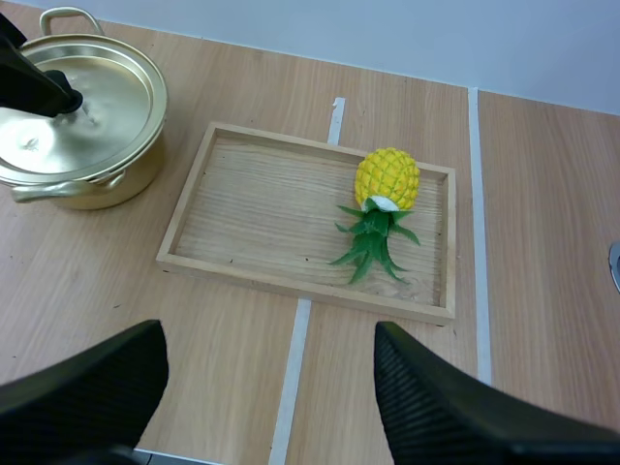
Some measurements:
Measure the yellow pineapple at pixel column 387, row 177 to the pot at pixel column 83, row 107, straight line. Roughly 26.8 cm.
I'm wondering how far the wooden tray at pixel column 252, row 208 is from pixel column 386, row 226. Roughly 13.2 cm.
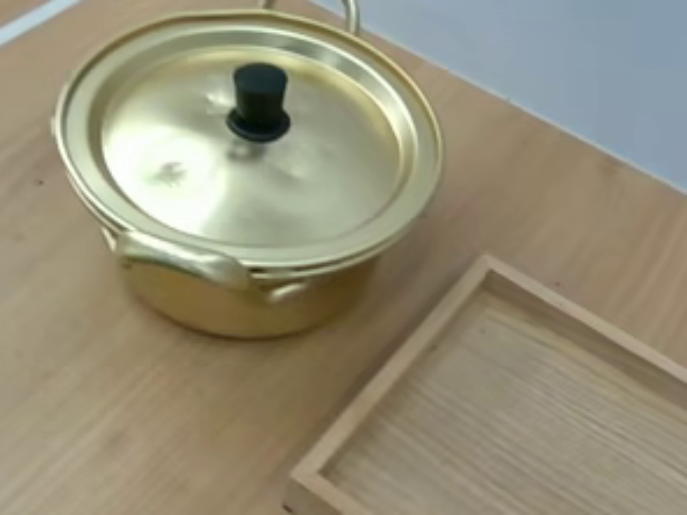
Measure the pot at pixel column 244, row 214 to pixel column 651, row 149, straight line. Roughly 27.5 cm.
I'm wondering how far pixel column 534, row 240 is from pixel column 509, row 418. Roughly 12.6 cm.
